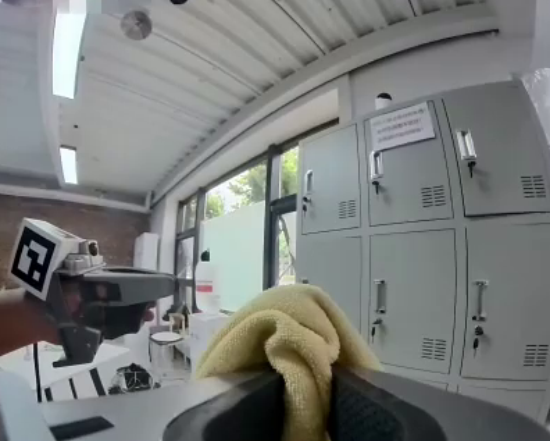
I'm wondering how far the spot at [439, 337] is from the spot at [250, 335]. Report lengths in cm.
I get 62.6 centimetres.
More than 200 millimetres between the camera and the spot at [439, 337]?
Yes.
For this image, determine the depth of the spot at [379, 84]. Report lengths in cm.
124.4 centimetres.
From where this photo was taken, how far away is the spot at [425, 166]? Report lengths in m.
Roughly 0.558 metres.
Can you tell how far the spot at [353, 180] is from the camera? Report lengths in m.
0.740 metres from the camera.
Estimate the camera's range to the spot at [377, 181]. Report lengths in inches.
Looks like 25.6 inches.
